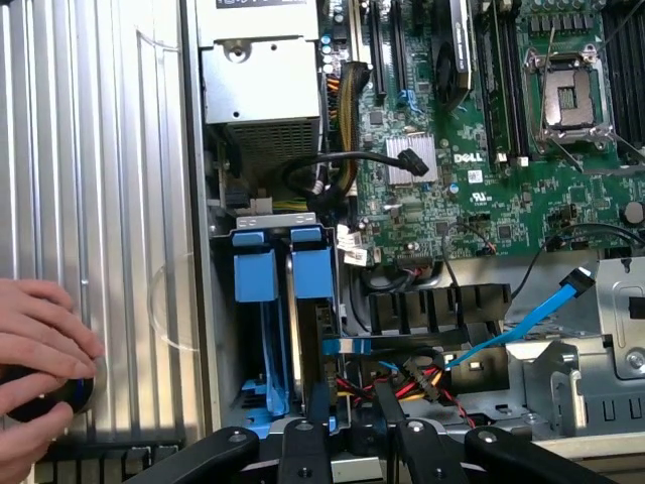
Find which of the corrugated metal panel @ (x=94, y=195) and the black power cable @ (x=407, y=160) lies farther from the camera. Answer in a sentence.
The corrugated metal panel is farther.
